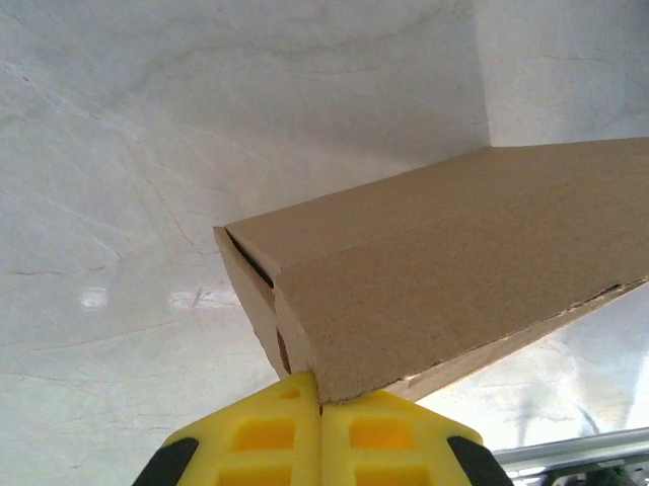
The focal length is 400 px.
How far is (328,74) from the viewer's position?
9.20 inches

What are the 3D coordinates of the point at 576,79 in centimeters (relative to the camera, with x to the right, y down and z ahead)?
(18.5, -11.9, 28.3)

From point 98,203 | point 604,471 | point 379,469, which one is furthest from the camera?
point 604,471

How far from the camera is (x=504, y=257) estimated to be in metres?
0.099

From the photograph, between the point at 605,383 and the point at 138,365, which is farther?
the point at 605,383

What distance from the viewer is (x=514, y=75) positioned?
26.8 centimetres

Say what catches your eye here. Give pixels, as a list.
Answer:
- box (456,253)

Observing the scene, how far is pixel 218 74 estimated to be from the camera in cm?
21.7

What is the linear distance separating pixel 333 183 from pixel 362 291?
0.175 meters

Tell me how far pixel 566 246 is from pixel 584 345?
386 millimetres

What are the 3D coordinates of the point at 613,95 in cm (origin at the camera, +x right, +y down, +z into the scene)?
(22.2, -11.3, 29.8)

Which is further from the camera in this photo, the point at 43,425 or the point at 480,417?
the point at 480,417

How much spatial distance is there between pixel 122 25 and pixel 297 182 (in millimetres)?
124

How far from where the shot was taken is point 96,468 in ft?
0.959

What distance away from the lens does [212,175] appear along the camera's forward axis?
23.7cm

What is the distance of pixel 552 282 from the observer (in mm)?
93

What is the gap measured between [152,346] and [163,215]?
0.094m

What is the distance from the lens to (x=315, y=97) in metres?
0.237
